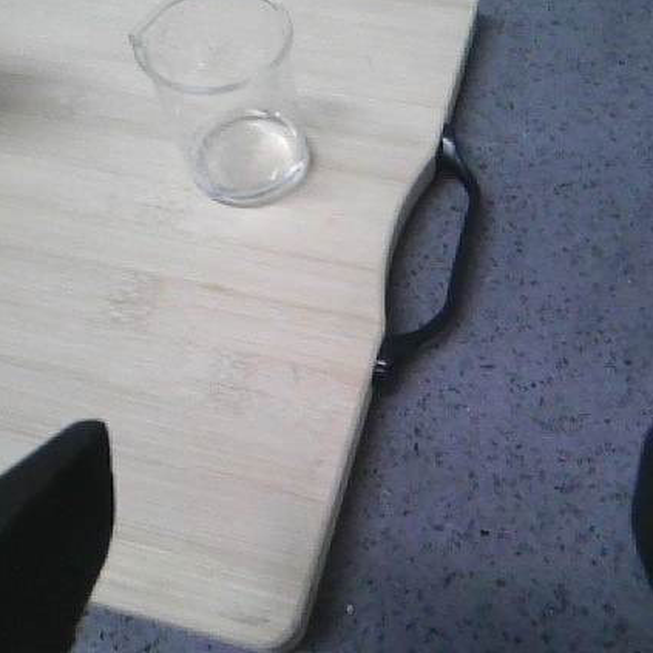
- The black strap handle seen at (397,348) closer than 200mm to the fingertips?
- Yes
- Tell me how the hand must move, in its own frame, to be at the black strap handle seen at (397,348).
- Right 4mm, down 39mm, forward 120mm
